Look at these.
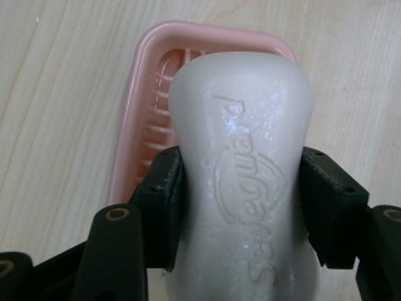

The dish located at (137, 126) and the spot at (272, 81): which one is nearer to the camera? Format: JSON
{"value": "spot at (272, 81)"}
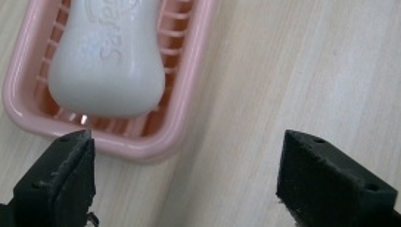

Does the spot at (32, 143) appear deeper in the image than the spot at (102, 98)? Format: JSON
{"value": true}
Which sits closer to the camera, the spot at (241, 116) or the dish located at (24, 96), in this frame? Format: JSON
{"value": "dish located at (24, 96)"}
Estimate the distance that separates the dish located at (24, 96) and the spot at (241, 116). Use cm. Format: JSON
{"value_cm": 10.9}
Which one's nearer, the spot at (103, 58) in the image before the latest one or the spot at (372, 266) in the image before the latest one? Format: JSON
{"value": "spot at (372, 266) in the image before the latest one"}
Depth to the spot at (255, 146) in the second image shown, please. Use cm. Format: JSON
{"value_cm": 17.2}
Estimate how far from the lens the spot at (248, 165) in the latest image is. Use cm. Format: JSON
{"value_cm": 16.9}
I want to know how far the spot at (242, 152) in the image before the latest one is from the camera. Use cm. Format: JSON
{"value_cm": 7.2}
